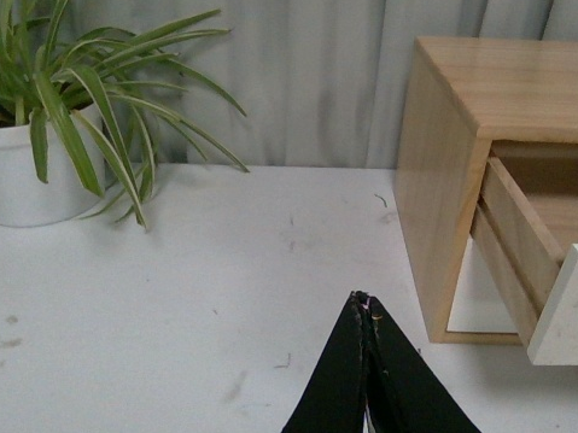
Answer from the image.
Checking: how far is pixel (453, 357) from my camera right now?

42 centimetres.

Distance of pixel (0, 95) from the lens?

52 centimetres.

I'd like the distance from the camera to pixel (196, 65).

62 centimetres.

Is pixel (161, 58) farther from the camera than pixel (454, 280), or is it the other way around?

Pixel (161, 58).

Find the distance between pixel (0, 95) and pixel (454, 280).

49 centimetres.

Is pixel (163, 204) more remote from the camera than pixel (431, 314)? True or false?

True.

